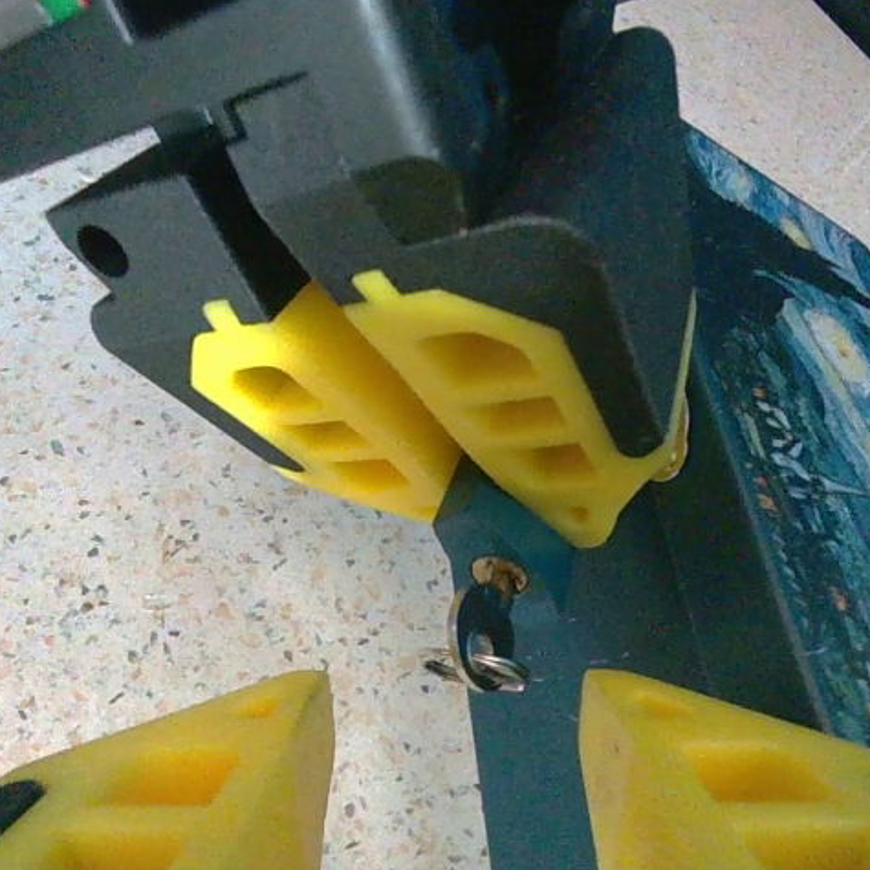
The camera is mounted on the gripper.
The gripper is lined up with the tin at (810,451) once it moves 63mm right and 15mm up.
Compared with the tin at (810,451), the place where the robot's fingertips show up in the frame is lower.
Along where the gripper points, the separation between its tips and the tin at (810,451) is 44mm.
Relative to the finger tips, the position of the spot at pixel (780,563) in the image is higher.
